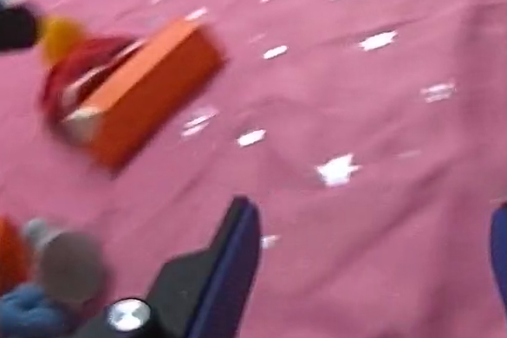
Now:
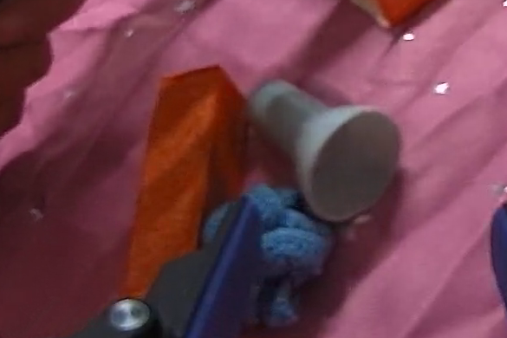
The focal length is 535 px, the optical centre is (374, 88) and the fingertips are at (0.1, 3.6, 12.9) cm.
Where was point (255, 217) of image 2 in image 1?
[2, 311]
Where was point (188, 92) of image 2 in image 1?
out of view
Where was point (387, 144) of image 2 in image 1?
[90, 252]
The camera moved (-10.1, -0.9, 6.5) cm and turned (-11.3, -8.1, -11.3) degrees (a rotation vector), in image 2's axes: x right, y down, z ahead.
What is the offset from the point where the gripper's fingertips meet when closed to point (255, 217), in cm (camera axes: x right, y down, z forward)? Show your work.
Match in image 1: (2, 311)
Lens distortion: too large to triangulate
Estimated depth ~ 11.2 cm
Right of the camera = (x - centre x) * depth / focal length = (255 - 374) * 11.2 / 535 = -2.5 cm
Down from the camera = (y - centre y) * depth / focal length = (217 - 88) * 11.2 / 535 = 2.7 cm
Offset = (right, down, depth) - fingertips = (-2.5, 2.7, 11.2) - (0.1, 3.6, 12.9) = (-2.6, -0.9, -1.7) cm
If I closed now, would that point be between the fingertips? maybe
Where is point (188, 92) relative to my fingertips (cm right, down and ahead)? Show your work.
Match in image 1: out of view, so can't triangulate
Estimated depth ~ 16.5 cm
Right of the camera ~ -6.0 cm
Down from the camera ~ 0.1 cm
Offset = (right, down, depth) - fingertips = (-6.0, 0.1, 16.5) - (0.1, 3.6, 12.9) = (-6.1, -3.5, 3.6) cm
If I closed now, would that point be between the fingertips? no
